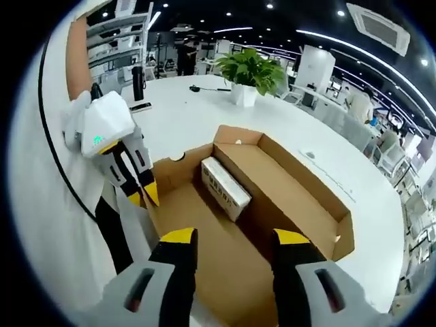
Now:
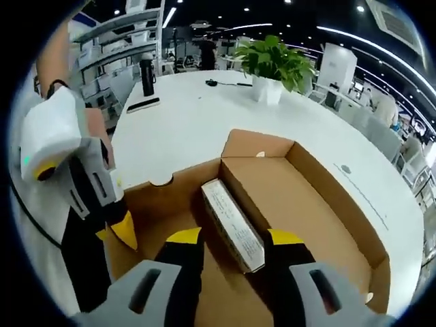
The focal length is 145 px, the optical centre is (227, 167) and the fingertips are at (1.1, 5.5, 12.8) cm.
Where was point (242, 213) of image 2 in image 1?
[231, 176]
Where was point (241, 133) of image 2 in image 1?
[226, 127]
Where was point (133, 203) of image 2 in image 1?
[155, 172]
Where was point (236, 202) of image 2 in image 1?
[226, 170]
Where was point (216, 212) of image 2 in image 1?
[213, 175]
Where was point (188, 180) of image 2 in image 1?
[193, 156]
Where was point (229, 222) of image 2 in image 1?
[223, 181]
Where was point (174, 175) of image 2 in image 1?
[185, 153]
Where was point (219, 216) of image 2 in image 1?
[216, 177]
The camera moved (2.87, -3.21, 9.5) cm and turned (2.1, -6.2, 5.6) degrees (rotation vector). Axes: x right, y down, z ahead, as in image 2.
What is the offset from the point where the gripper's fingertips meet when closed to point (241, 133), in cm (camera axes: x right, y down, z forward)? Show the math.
In image 1: (226, 127)
Lens distortion: small
Without the rotation = (226, 127) rotated by (-2.1, 6.2, -5.6) degrees = (238, 132)
Shift in x = 238 - 241 = -3 px, too small to triangulate
Depth by eye ~ 17.5 cm
Right of the camera = (x - centre x) * depth / focal length = (241 - 227) * 17.5 / 145 = 1.7 cm
Down from the camera = (y - centre y) * depth / focal length = (133 - 167) * 17.5 / 145 = -4.1 cm
Offset = (right, down, depth) - fingertips = (1.7, -4.1, 17.5) - (1.1, 5.5, 12.8) = (0.6, -9.6, 4.7) cm
Would the fingertips close on that exact spot? no
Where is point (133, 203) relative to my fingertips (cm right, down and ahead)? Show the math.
In image 1: (155, 172)
Lens distortion: too large to triangulate
Depth by eye ~ 14.4 cm
Right of the camera ~ -11.3 cm
Down from the camera ~ 4.3 cm
Offset = (right, down, depth) - fingertips = (-11.3, 4.3, 14.4) - (1.1, 5.5, 12.8) = (-12.4, -1.2, 1.6) cm
Would the fingertips close on that exact spot? no
